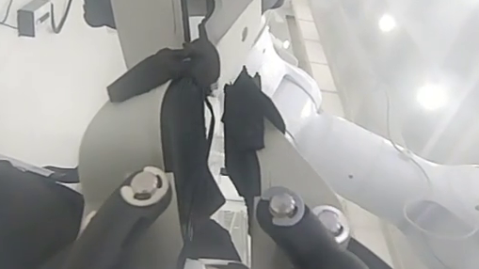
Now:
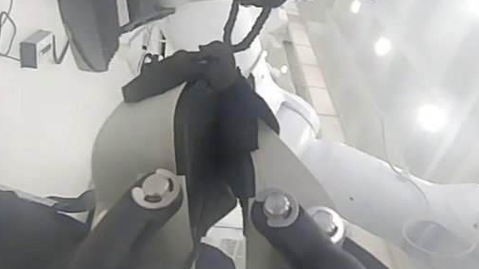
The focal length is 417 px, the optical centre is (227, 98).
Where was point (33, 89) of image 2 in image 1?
[31, 58]
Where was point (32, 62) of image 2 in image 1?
[30, 31]
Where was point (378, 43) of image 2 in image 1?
[382, 19]
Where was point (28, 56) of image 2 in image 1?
[26, 25]
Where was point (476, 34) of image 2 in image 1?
out of view
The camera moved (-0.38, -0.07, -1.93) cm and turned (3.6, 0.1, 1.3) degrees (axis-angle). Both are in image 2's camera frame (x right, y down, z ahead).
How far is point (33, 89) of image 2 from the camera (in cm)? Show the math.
Same point in image 1: (31, 58)
Lens distortion: small
Corrected for the turn = (31, 58) rotated by (-3.6, -0.1, -1.3) degrees = (30, 89)
Disparity in x = 30 - 33 = -3 px, too small to triangulate
Depth ≈ 221.8 cm
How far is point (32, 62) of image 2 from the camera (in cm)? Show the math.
Same point in image 1: (30, 31)
Lens distortion: small
Corrected for the turn = (30, 31) rotated by (-3.6, -0.1, -1.3) degrees = (29, 62)
Disparity in x = 29 - 32 = -3 px, too small to triangulate
Depth ≈ 212.7 cm
